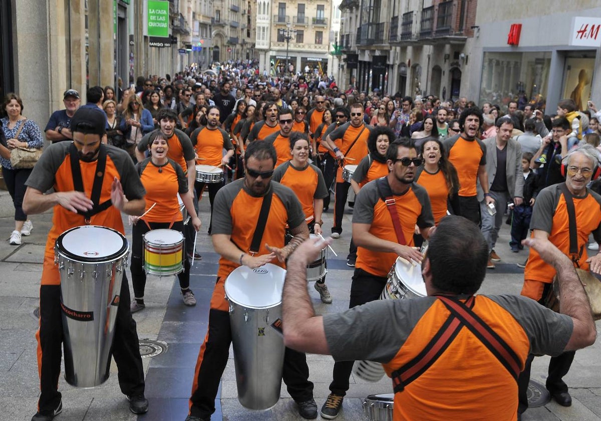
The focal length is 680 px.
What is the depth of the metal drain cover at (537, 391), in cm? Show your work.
Edge pixels: (534, 379), (534, 407)
Physical span ≈ 22.3 cm
Span in the image = 407 - 379 = 28 px
Distance from the camera = focal length * physical span / span in the image = 680 * 22.3 / 28 = 541.6 cm
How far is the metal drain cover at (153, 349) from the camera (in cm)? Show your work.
Edge pixels: (139, 346), (167, 347)
Physical span ≈ 24.8 cm
Span in the image = sqrt((167 - 139)^2 + (347 - 346)^2) = 28 px
Distance from the camera = focal length * physical span / span in the image = 680 * 24.8 / 28 = 602.3 cm
